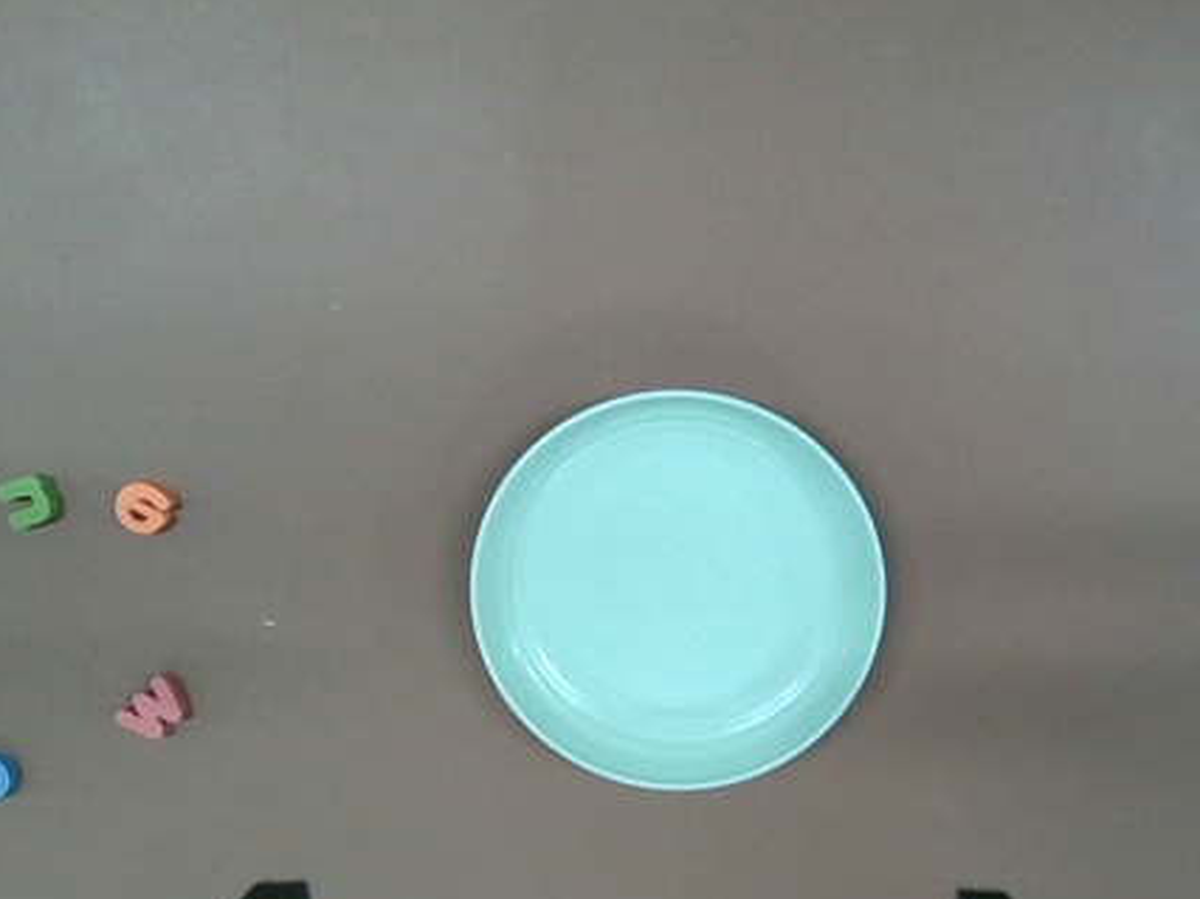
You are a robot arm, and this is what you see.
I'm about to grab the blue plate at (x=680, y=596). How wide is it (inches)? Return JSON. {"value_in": 7.8}
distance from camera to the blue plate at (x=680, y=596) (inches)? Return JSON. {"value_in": 21.3}
